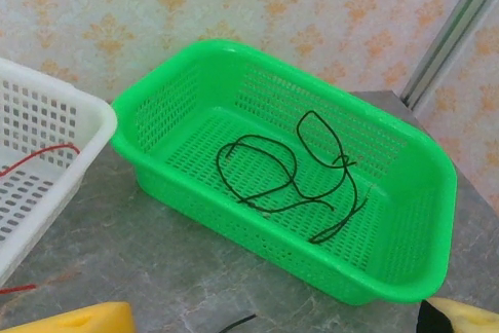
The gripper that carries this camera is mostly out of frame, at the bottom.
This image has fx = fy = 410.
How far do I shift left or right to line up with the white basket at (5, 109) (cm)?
It's 28 cm left.
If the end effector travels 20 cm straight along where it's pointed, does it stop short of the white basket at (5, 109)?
yes
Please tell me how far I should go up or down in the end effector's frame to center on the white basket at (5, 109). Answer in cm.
The gripper should go 5 cm down.
